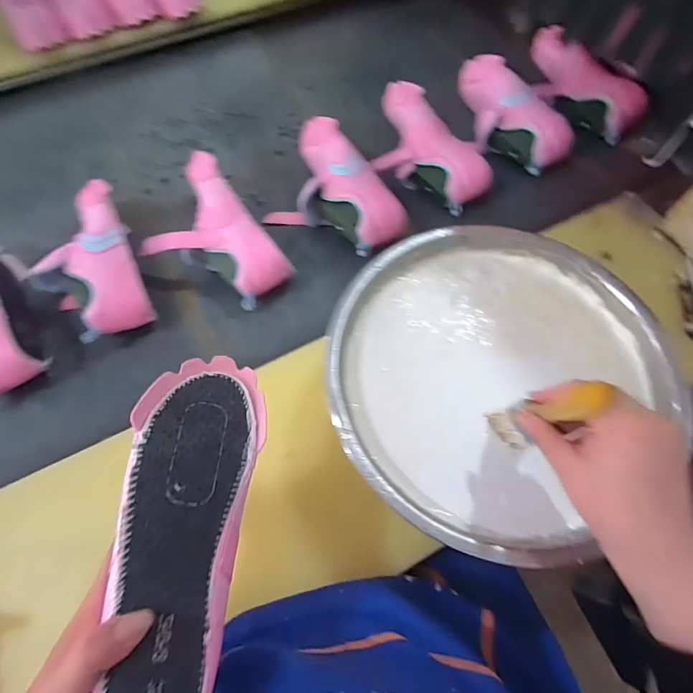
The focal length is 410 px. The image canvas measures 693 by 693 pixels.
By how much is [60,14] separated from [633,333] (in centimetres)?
110.2

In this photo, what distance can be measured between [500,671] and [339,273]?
1.547ft

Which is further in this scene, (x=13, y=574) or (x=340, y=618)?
(x=13, y=574)

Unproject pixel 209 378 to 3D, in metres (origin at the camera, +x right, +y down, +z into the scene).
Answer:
(-0.109, 0.025, 0.325)

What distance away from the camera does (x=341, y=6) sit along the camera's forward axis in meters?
0.873

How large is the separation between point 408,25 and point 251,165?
499 mm

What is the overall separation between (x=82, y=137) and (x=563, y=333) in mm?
842

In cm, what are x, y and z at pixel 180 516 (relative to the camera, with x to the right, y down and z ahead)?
(-10.9, 11.2, 26.8)

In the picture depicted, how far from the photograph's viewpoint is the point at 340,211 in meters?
0.598

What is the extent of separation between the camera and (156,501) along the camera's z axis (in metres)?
0.267

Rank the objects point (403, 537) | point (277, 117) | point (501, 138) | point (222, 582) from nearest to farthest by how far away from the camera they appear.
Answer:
point (222, 582), point (403, 537), point (501, 138), point (277, 117)

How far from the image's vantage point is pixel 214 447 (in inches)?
11.54

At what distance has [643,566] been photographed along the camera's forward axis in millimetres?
248

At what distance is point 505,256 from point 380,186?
0.740 ft

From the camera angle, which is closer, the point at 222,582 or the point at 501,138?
the point at 222,582

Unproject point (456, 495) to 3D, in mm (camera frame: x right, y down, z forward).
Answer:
(99, 134, 368)

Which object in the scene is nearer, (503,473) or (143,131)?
(503,473)

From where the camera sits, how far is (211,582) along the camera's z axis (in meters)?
0.265

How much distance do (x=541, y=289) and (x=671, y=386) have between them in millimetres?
155

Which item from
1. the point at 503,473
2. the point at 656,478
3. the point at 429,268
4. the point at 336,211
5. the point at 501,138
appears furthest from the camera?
the point at 501,138

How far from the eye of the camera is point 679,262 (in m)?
0.566

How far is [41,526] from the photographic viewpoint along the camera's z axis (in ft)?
1.415

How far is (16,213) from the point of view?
66.8 cm
